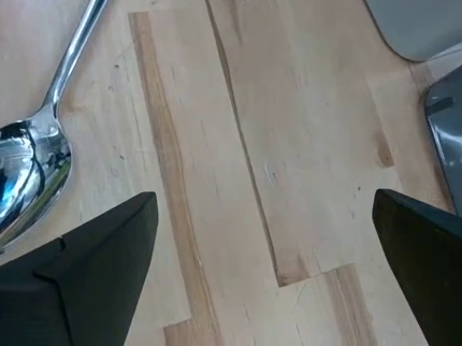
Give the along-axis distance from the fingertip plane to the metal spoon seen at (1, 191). Approx. 2 centimetres
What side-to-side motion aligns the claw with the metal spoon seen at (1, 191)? Left by 10 centimetres
